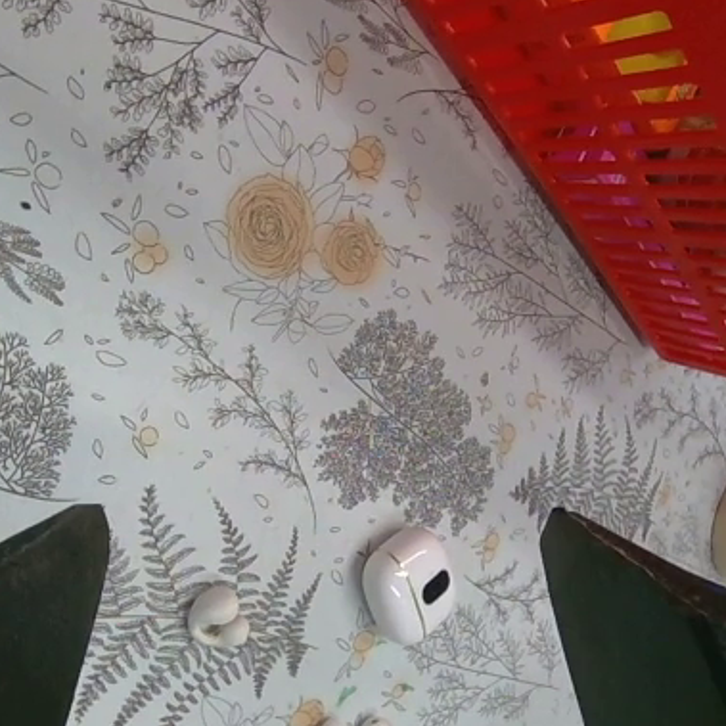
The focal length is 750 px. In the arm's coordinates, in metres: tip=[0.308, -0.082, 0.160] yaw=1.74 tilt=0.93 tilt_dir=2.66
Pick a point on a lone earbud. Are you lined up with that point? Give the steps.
Lone earbud: at (215, 613)
Where the gripper would land, going straight down: (66, 426)
Error right in the picture ≈ 0.053 m
Error up in the picture ≈ -0.081 m
Picture right, in the arm's axes = (cos(yaw), sin(yaw)) = (cos(1.74), sin(1.74)) = (-0.168, 0.986)
Picture up, in the arm's axes = (-sin(yaw), cos(yaw)) = (-0.986, -0.168)
Move = error right × picture right + error up × picture up = 0.053 × (-0.168, 0.986) + (-0.081) × (-0.986, -0.168) = (0.071, 0.066) m
New position = tip + move = (0.308, -0.082) + (0.071, 0.066) = (0.379, -0.016) m
Distance to move = √(0.071² + 0.066²) = 0.097 m
Lined up (within 0.02 m)? 0.097 ≥ 0.02, so no
